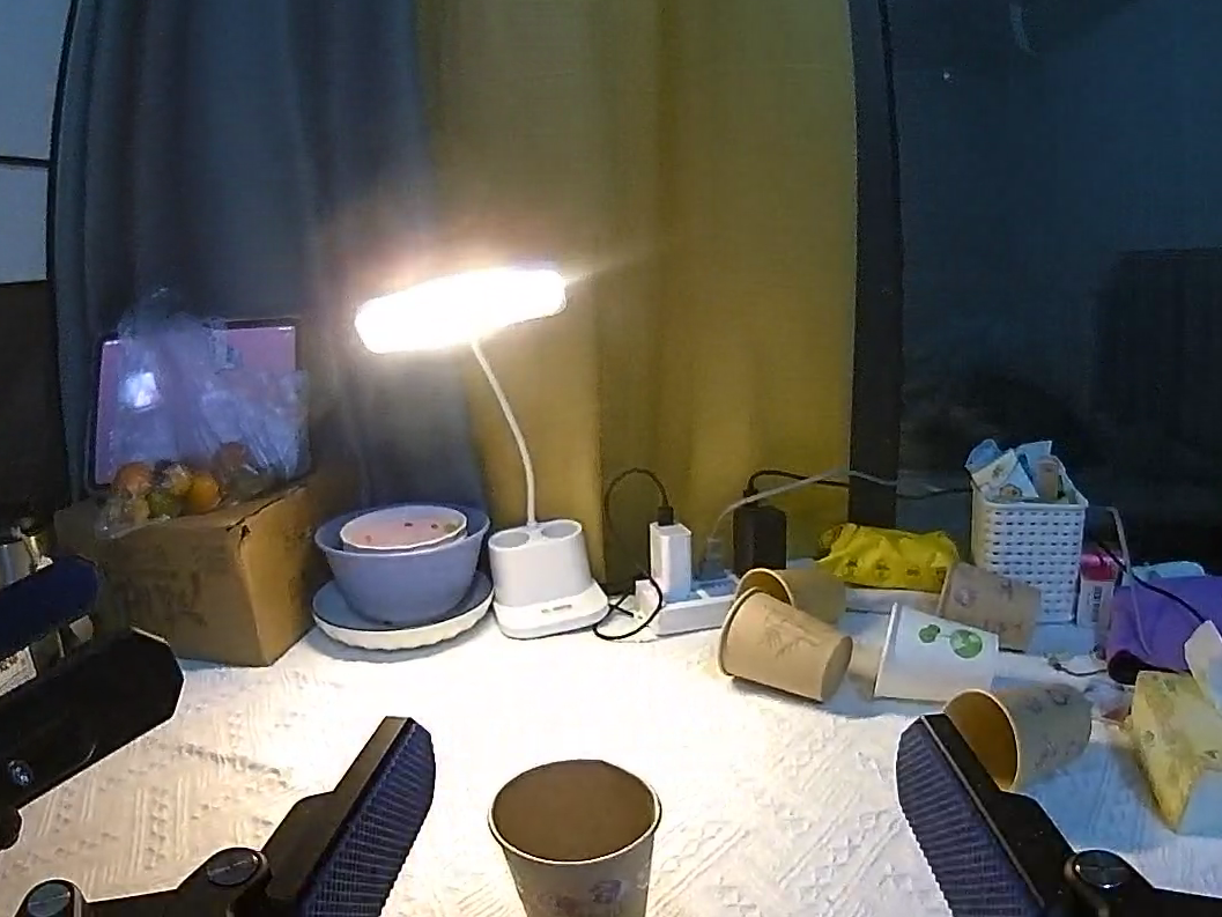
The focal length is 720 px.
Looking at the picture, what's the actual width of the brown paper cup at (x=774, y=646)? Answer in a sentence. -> The width of the brown paper cup at (x=774, y=646) is 2.3 inches.
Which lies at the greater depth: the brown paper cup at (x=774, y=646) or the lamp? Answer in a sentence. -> Depth comparison of the brown paper cup at (x=774, y=646) and the lamp: the farther is the lamp.
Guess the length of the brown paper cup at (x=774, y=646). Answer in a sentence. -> The estimated length of the brown paper cup at (x=774, y=646) is 3.7 inches.
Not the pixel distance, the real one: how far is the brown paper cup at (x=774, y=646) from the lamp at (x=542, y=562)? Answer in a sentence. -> The estimated distance from the lamp at (x=542, y=562) to the brown paper cup at (x=774, y=646) is 9.7 inches.
